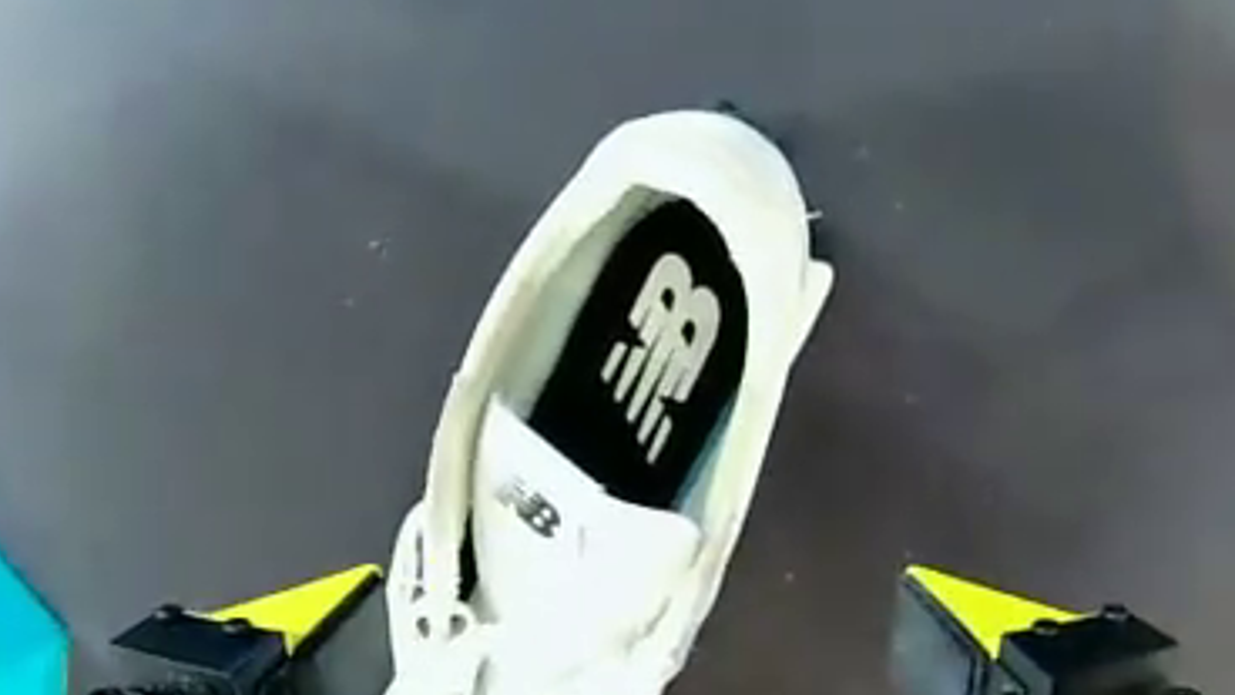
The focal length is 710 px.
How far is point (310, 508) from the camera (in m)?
0.269
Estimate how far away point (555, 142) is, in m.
0.262
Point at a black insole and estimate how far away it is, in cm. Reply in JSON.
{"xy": [652, 347], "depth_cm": 21.8}
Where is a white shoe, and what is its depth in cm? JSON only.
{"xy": [602, 501], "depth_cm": 15.0}
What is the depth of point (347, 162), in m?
0.269
